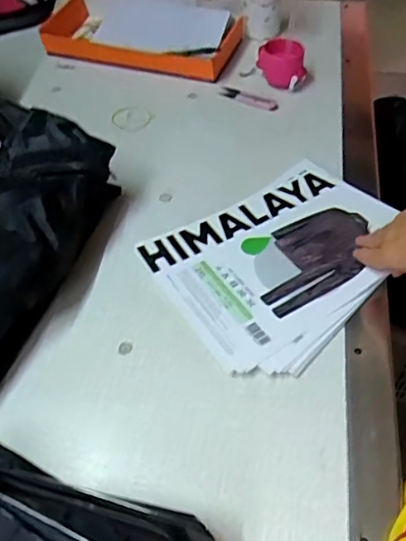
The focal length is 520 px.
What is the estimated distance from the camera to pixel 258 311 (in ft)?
1.899

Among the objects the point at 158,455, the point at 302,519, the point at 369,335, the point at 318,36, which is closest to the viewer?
the point at 302,519

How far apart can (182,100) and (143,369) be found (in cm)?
50.4

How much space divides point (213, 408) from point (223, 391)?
0.021 meters

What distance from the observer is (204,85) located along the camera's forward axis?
2.870 ft

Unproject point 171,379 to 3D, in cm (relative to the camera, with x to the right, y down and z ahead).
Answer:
(-3.2, 11.2, 53.0)

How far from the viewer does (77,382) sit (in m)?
0.542

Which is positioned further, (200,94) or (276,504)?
(200,94)

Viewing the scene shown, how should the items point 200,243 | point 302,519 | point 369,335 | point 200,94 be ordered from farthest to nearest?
1. point 200,94
2. point 200,243
3. point 369,335
4. point 302,519

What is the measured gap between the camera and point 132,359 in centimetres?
55.7

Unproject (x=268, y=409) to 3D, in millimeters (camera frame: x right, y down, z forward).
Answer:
(65, 138, 500)

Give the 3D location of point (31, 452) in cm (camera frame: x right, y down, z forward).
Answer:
(-16.3, 17.5, 49.7)

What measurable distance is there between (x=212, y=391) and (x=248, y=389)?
36 millimetres

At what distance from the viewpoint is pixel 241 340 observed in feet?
1.816

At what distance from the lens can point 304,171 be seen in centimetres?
72.9

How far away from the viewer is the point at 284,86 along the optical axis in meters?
0.871

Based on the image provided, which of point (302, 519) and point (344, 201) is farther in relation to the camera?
point (344, 201)

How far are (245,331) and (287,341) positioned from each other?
0.048 metres

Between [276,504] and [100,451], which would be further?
[100,451]

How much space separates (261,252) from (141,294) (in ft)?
0.504

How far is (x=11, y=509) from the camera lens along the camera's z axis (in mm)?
372

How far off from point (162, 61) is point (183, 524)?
73.6 centimetres

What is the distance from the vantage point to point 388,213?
0.659 m
